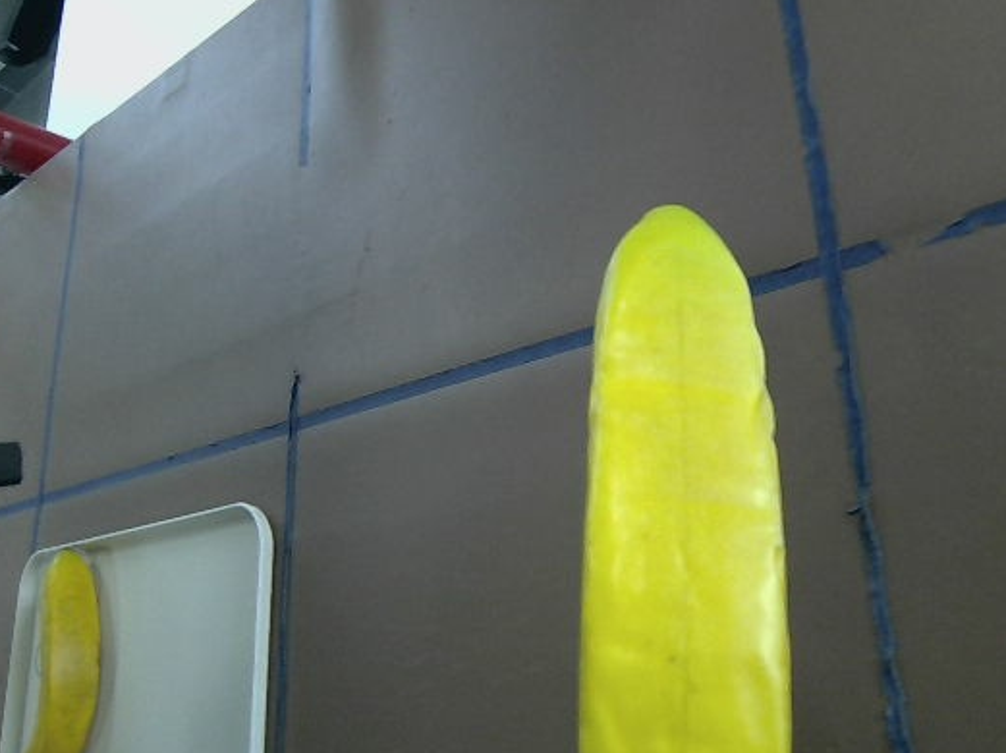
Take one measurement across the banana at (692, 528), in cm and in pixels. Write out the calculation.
True span ~ 2.8 cm
Endpoints: (586, 528), (781, 528)
Apparent span = 781 - 586 = 195 px
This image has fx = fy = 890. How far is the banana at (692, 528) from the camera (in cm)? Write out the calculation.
Depth = focal length * true span / apparent span = 890 * 2.8 / 195 = 12.8 cm
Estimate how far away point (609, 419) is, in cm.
13.6
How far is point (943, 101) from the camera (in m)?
0.387
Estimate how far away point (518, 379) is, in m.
0.506
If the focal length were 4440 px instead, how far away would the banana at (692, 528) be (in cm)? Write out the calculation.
Depth = focal length * true span / apparent span = 4440 * 2.8 / 195 = 63.8 cm
